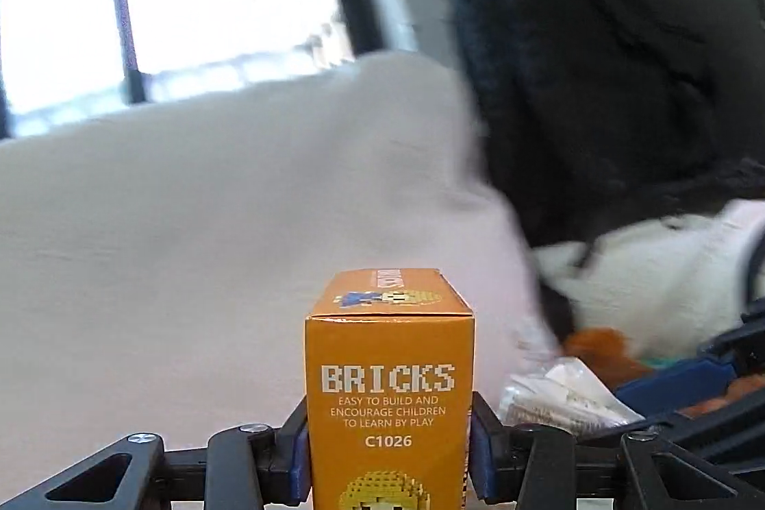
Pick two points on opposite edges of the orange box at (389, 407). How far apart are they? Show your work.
Real span ≈ 3.6 cm
Endpoints: (307, 407), (471, 407)
Span in the image = 471 - 307 = 164 px
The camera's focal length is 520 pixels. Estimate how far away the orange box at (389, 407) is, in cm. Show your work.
Distance = focal length * real span / span in the image = 520 * 3.6 / 164 = 11.4 cm
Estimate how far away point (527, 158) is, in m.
0.62
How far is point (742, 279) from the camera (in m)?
0.37
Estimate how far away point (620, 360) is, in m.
0.40
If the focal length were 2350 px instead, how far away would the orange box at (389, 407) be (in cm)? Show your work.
Distance = focal length * real span / span in the image = 2350 * 3.6 / 164 = 51.6 cm
